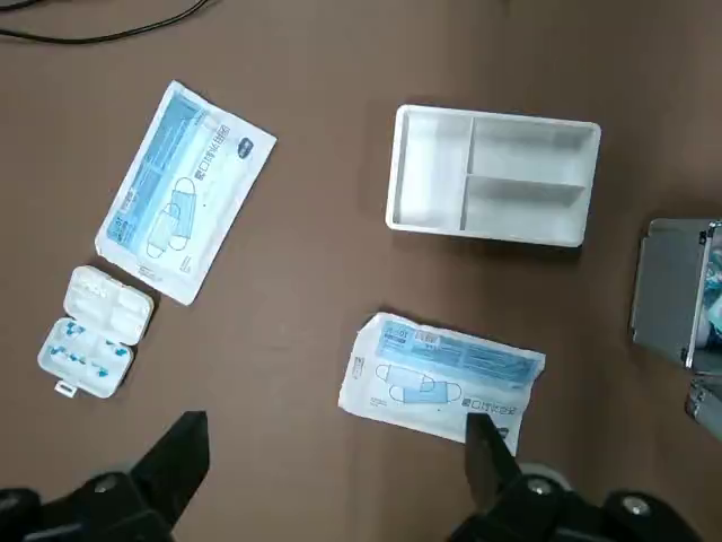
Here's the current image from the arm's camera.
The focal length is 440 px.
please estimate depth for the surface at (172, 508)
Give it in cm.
11.5
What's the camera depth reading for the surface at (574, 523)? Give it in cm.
9.0
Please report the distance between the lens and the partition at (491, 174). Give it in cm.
54.2
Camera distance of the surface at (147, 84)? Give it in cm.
54.7
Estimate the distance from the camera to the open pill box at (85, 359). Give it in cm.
59.0
